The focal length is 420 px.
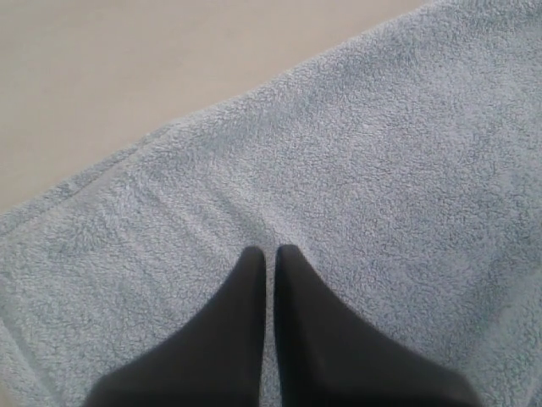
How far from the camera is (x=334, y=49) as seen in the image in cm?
33.4

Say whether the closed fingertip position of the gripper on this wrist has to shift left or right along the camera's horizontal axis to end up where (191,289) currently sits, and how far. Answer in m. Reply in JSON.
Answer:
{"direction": "left", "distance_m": 0.050}

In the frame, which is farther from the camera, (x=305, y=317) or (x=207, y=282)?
(x=207, y=282)

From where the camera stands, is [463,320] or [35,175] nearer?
[463,320]

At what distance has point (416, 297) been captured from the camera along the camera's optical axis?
0.843 feet

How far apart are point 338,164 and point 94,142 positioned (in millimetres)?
183

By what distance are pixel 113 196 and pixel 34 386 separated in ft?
0.388

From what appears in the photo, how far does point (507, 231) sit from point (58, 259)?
11.48 inches

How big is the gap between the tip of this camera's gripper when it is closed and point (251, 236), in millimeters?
155

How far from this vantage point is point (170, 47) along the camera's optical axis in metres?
0.361

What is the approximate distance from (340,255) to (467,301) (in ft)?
0.262

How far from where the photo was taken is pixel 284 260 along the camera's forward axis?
4.06 inches

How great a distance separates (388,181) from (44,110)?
268 millimetres

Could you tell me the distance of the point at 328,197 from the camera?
0.288m

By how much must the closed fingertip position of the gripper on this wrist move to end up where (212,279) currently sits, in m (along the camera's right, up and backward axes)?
(-0.037, -0.028, -0.142)

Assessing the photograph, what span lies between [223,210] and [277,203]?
0.122 ft

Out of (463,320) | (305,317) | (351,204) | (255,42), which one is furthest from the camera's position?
(255,42)

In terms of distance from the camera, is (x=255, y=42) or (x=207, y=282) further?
(x=255, y=42)

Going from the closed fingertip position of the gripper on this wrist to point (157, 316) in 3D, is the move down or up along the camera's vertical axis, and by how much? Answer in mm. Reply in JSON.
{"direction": "down", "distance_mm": 47}

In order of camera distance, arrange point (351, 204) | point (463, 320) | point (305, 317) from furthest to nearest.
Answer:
point (351, 204)
point (463, 320)
point (305, 317)

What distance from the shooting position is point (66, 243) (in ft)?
0.891

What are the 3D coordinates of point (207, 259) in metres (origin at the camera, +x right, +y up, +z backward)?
(-0.040, -0.048, -0.267)

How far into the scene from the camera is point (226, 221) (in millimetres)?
279

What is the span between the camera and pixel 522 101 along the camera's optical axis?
326mm

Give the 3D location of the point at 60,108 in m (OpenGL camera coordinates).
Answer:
(-0.164, 0.060, -0.330)

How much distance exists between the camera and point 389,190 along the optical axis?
29.1 centimetres

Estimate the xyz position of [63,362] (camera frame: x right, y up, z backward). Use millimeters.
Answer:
(-118, -101, -239)
